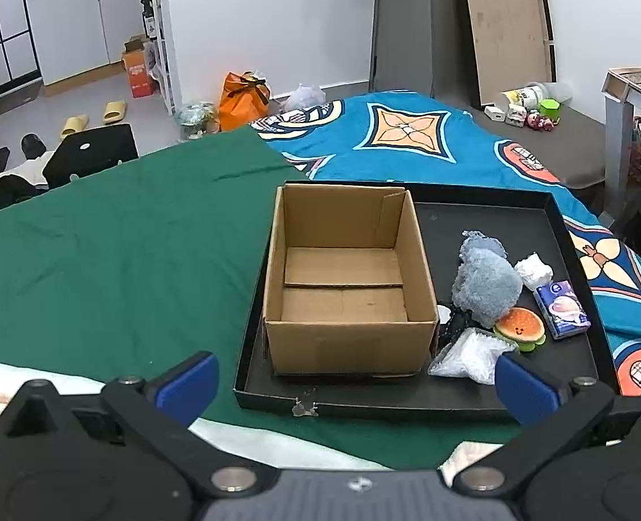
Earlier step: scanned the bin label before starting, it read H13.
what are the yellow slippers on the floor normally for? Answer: They're worn on the feet, usually indoors.
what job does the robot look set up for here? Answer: probably packing small items into a box
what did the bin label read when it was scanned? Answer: H13
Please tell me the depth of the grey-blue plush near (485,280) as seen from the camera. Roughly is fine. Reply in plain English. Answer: Around 0.42 m.
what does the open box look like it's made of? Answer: brown cardboard
